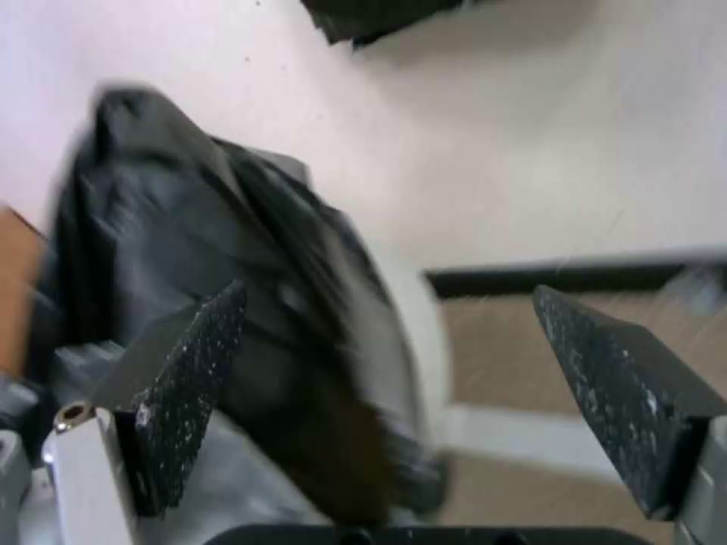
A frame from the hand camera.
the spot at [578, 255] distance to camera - 539 mm
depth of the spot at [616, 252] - 509 mm
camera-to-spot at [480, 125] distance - 453 mm
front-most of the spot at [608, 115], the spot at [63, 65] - the spot at [608, 115]
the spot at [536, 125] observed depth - 428 mm
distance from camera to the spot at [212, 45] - 492 mm
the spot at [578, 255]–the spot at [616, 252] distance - 47 mm
